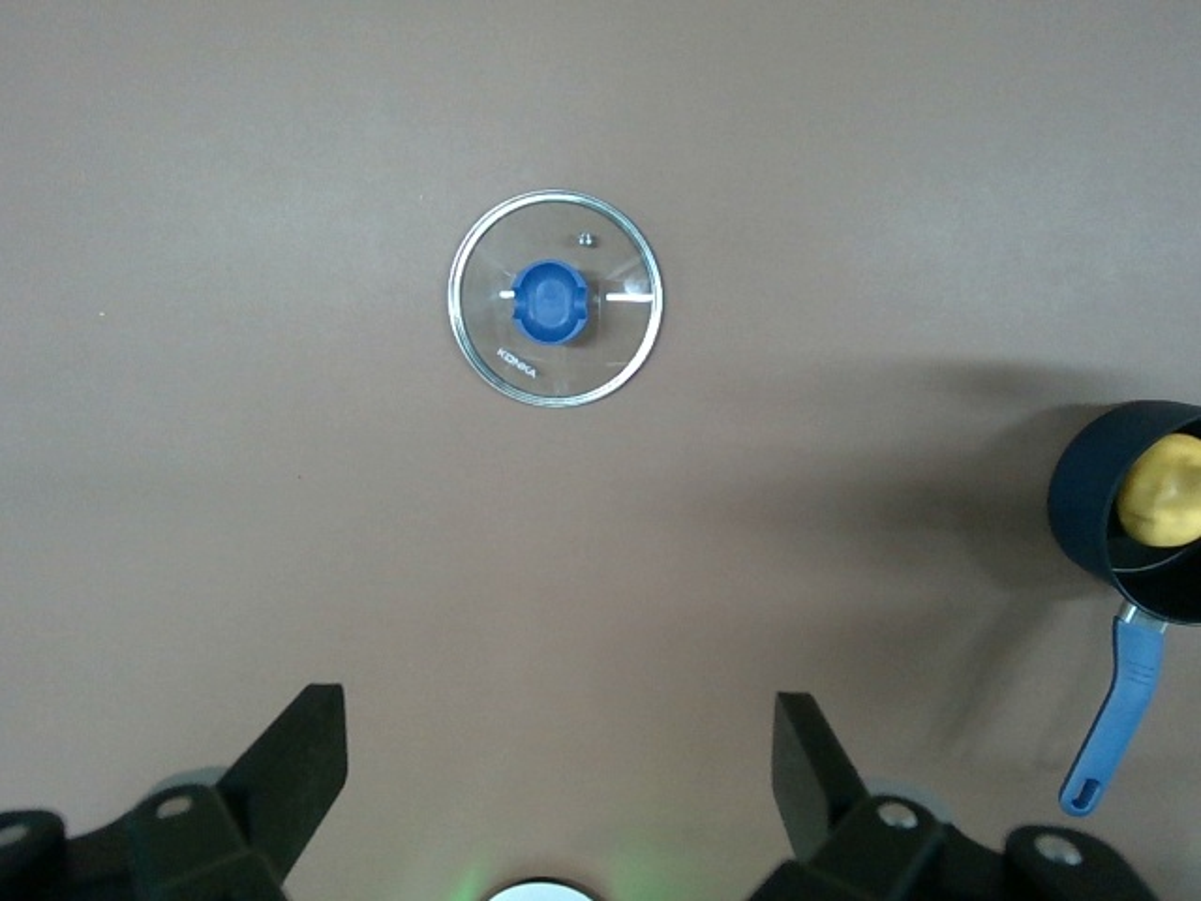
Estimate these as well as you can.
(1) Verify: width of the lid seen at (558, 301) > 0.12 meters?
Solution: Yes
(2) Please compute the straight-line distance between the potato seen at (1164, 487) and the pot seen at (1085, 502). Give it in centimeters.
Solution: ~5 centimeters
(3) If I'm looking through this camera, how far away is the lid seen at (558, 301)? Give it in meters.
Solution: ~0.54 meters
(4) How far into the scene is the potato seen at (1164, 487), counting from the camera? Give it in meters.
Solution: ~0.56 meters
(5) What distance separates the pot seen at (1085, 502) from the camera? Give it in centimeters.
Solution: ~57 centimeters
